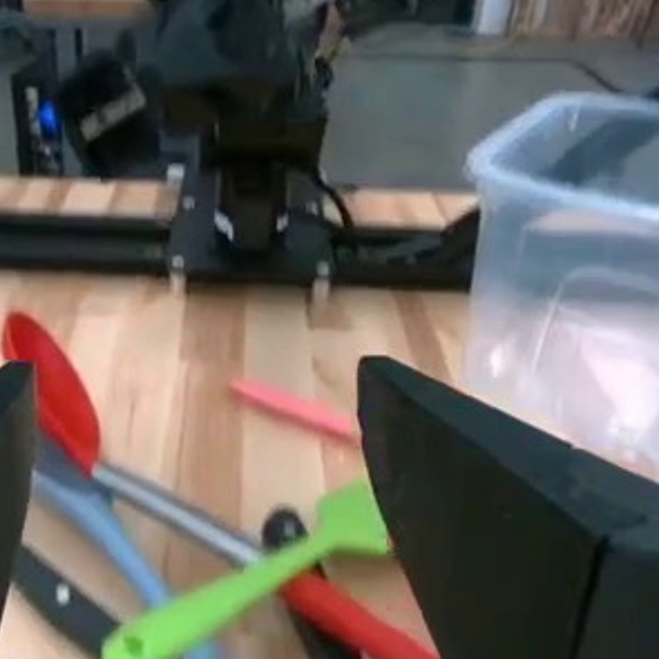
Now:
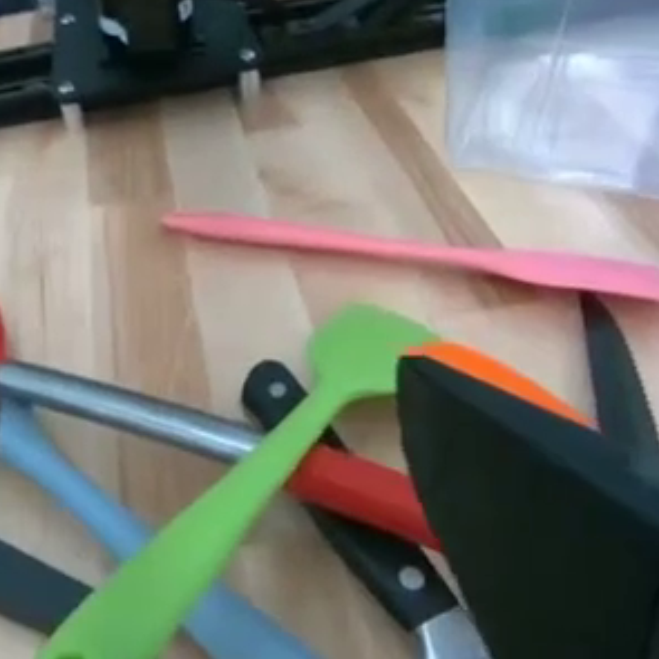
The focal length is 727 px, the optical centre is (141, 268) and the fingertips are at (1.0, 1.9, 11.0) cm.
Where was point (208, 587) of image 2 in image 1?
[208, 640]
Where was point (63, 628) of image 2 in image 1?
[105, 645]
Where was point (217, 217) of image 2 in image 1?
[274, 391]
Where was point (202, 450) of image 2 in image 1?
[224, 554]
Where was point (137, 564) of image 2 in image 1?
[161, 611]
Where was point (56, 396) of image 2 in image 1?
[128, 491]
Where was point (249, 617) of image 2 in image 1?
out of view
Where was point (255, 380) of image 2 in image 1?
[275, 519]
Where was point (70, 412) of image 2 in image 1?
[138, 506]
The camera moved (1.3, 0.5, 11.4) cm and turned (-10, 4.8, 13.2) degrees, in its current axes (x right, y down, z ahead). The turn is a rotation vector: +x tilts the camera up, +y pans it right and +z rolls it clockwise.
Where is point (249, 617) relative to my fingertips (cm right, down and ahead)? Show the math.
Same point in image 1: out of view, so can't triangulate
Depth by eye ≈ 19.2 cm
Right of the camera = (x - centre x) × depth / focal length = (249 - 141) × 19.2 / 727 = 2.9 cm
Down from the camera = (y - centre y) × depth / focal length = (617 - 268) × 19.2 / 727 = 9.2 cm
Offset = (right, down, depth) - fingertips = (2.9, 9.2, 19.2) - (1.0, 1.9, 11.0) = (1.9, 7.3, 8.2) cm
Between the fingers? no
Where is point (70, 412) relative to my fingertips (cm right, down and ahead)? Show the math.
Same point in image 1: (138, 506)
Lens distortion: small
Corrected for the turn = (138, 506) rotated by (10, -4.8, -13.2) degrees = (117, 375)
Shift in x = 117 - 70 = 47 px
Pixels from centre = 117 - 141 = -24 px
Depth = (focal length × move right - pixels from centre × move ahead) / shift = (727 × 1.3 - (-24) × 11.4) / 47 = (945.1 - (-273.6)) / 47 = 1218.7 / 47 = 25.9 cm
Right of the camera = (x - centre x) × depth / focal length = (70 - 141) × 25.9 / 727 = -2.5 cm
Down from the camera = (y - centre y) × depth / focal length = (412 - 268) × 25.9 / 727 = 5.1 cm
Offset = (right, down, depth) - fingertips = (-2.5, 5.1, 25.9) - (1.0, 1.9, 11.0) = (-3.5, 3.2, 14.9) cm
Between the fingers? no
